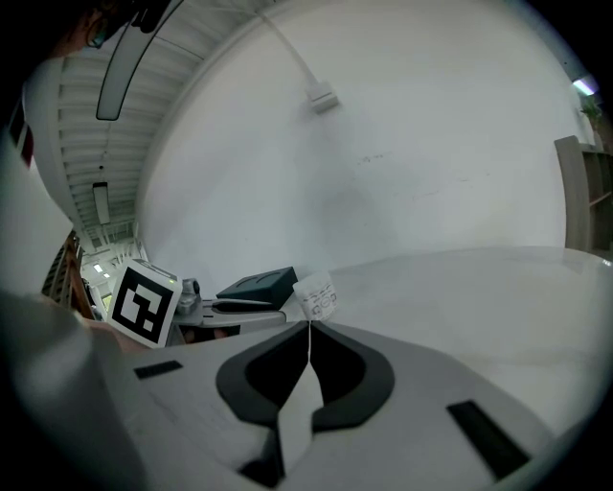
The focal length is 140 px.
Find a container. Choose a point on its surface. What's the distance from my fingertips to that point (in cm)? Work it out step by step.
Where the fingertips would meet: at (300, 315), depth ≈ 10.7 cm
Container: at (316, 295), depth ≈ 24.7 cm
Ahead = object depth − fingertip depth = 24.7 − 10.7 = 14.0 cm
Right of the fingertips ≈ 2.0 cm
Down from the fingertips ≈ 3.2 cm
Total distance = √(ahead² + right² + down²) = √(14.0² + 2.0² + 3.2²) = 14.5 cm
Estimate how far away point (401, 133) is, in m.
0.313
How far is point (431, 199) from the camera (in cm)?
33.3
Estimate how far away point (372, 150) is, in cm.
35.9
